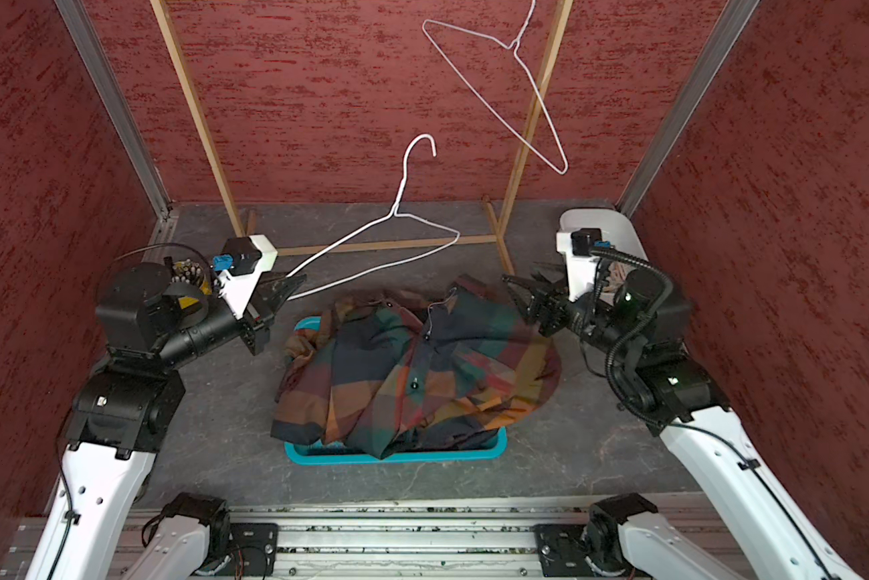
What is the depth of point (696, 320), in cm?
101.3
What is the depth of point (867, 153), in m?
0.662
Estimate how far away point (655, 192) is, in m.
1.176
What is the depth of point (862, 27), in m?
0.670
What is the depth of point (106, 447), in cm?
43.0
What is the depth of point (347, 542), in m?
0.768
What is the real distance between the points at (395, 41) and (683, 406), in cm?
75.2
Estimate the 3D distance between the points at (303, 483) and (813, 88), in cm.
102.6
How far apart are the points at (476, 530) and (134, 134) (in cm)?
104.2
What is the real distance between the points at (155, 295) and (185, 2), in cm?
66.5
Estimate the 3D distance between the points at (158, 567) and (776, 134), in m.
1.110
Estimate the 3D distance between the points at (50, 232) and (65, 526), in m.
0.595
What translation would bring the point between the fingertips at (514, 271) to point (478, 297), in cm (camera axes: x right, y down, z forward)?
-3.8, 4.4, 7.1
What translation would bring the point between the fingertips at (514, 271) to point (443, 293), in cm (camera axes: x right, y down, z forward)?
-9.2, 4.1, 9.7
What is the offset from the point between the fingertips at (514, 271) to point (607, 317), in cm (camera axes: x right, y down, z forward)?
8.2, 5.3, -11.6
